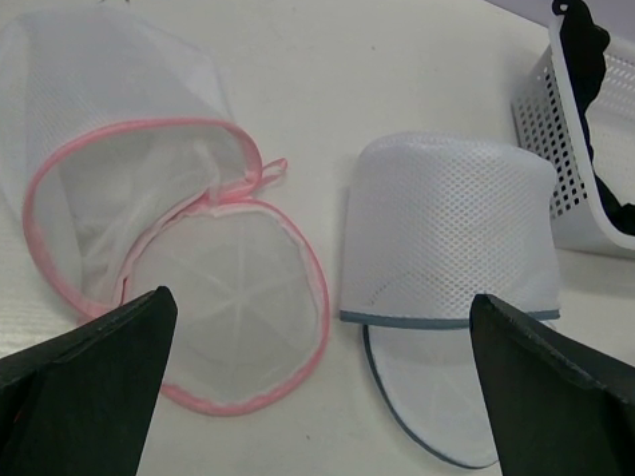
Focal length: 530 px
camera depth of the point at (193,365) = 36.4 cm
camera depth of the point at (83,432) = 10.1 cm
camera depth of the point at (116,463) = 11.5 cm
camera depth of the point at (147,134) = 36.3 cm
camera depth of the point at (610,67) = 60.8 cm
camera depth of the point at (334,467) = 38.6 cm
